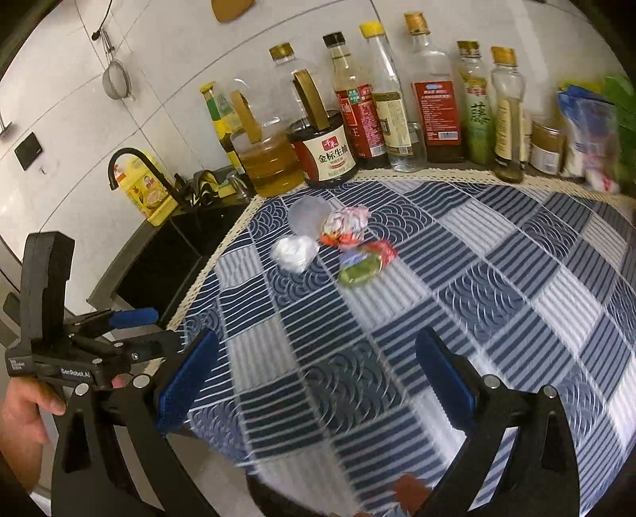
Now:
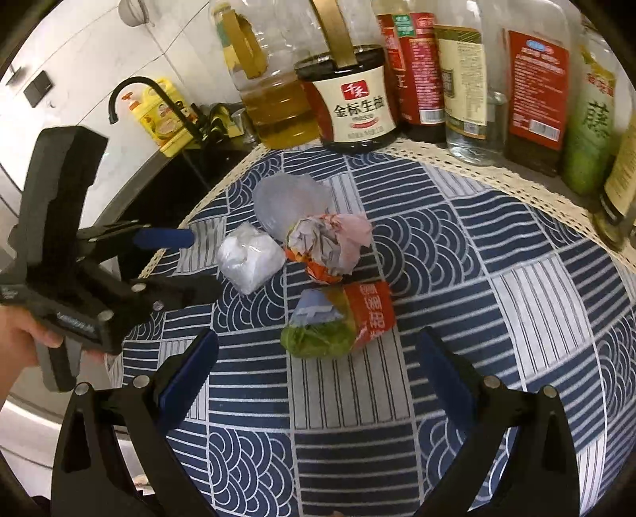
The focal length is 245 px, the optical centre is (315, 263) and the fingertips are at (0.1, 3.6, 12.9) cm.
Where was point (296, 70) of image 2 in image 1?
[288, 134]
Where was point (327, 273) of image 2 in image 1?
[354, 236]
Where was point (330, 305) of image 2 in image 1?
[361, 252]
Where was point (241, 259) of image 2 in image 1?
[294, 251]
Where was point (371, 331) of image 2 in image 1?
[387, 256]
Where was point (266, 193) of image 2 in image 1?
[296, 210]
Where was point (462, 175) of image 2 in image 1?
[405, 180]
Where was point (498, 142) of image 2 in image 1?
[422, 153]
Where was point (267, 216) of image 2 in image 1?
[300, 225]
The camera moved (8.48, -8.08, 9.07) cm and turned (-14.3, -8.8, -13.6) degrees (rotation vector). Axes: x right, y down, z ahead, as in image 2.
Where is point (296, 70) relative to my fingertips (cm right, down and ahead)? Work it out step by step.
Same point in image 1: (288, 134)
Lens distortion: too large to triangulate
Estimated depth ≈ 19.5 cm
Right of the camera ≈ -1.9 cm
Down from the camera ≈ -20.1 cm
From the fingertips = (right, down, depth) - fingertips = (-1.9, -20.1, 19.5) - (0.1, 3.6, 12.9) = (-2.0, -23.7, 6.6) cm
Would the fingertips close on that exact spot? no
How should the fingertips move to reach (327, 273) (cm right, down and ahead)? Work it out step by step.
Same point in image 1: (354, 236)
Lens distortion: small
Corrected for the turn = (354, 236) rotated by (14.3, 8.8, 13.6) degrees = (411, 185)
Parallax in y = 185 - 273 = -88 px
Pixels from centre = 185 - 263 = -78 px
Depth = (focal length * move down - pixels from centre * move ahead) / parallax = (245 * (-8.08) - (-78) * 9.07) / (-88) = (-1979.6 - (-707.46)) / (-88) = -1272.14 / (-88) = 14.5 cm
Right of the camera = (x - centre x) * depth / focal length = (327 - 315) * 14.5 / 245 = 0.7 cm
Down from the camera = (y - centre y) * depth / focal length = (273 - 263) * 14.5 / 245 = 0.6 cm
From the fingertips = (right, down, depth) - fingertips = (0.7, 0.6, 14.5) - (0.1, 3.6, 12.9) = (0.6, -3.0, 1.6) cm
Would the fingertips close on that exact spot? no
